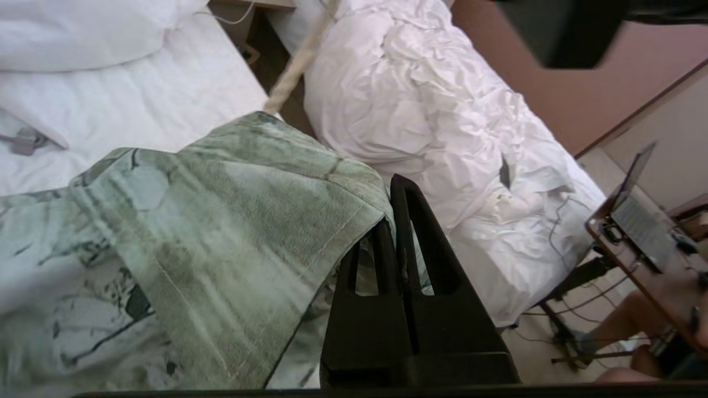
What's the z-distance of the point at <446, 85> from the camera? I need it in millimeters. 1271mm
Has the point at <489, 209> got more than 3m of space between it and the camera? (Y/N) N
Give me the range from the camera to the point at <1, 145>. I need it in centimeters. 63.7cm
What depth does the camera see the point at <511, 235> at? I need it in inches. 46.0in
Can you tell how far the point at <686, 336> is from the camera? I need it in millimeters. 1033mm
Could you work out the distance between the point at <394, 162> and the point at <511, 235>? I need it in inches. 18.5in
